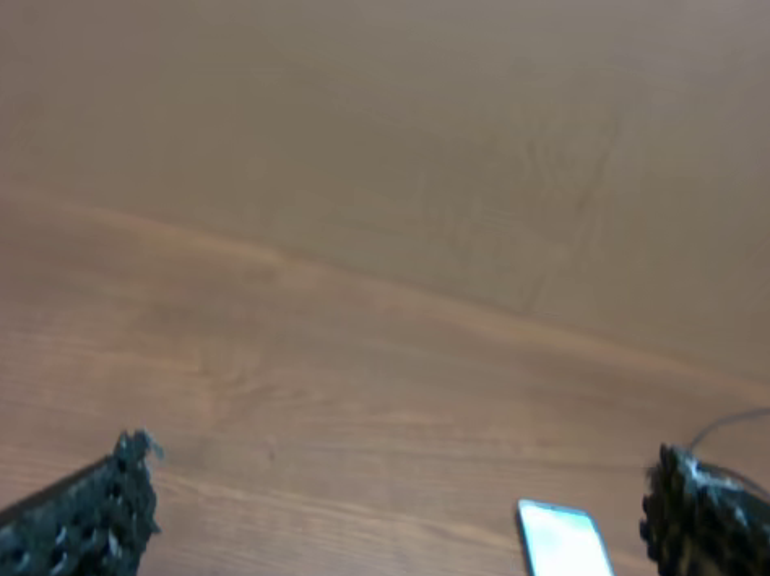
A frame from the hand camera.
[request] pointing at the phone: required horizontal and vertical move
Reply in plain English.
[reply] Move 13.3 cm right and 31.7 cm down to align with the phone.
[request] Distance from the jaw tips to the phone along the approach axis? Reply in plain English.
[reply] About 22.9 cm along the axis.
